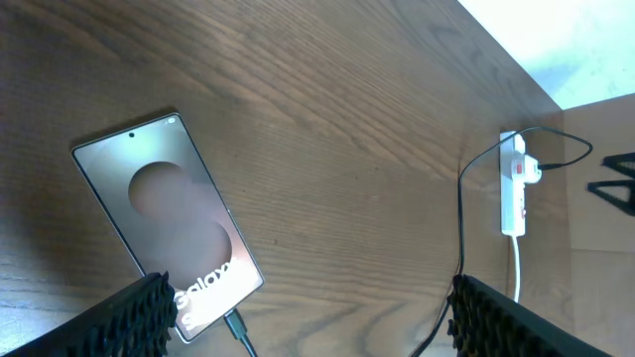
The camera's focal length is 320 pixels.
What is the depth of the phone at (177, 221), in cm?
24.4
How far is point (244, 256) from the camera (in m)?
0.27
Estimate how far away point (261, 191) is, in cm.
30.1
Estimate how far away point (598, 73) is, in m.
0.81
